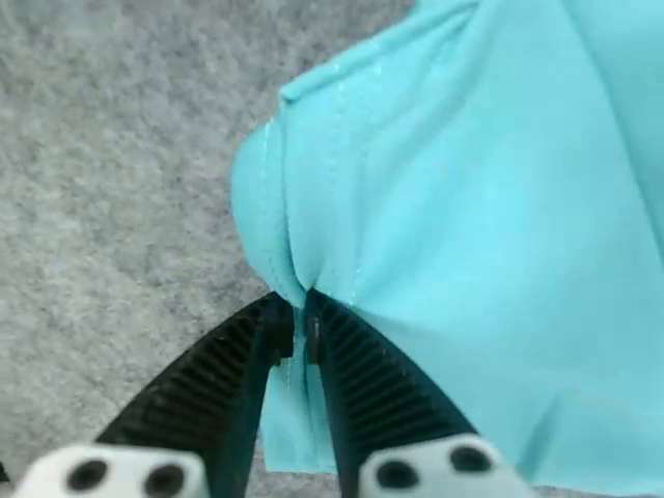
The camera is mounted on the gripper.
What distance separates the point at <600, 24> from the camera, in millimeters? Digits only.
77
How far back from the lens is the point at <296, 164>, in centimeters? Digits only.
9.6
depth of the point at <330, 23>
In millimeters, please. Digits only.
85
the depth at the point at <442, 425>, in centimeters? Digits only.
8.4
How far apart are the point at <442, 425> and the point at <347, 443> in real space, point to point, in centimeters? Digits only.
1.7
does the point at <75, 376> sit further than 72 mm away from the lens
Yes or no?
yes
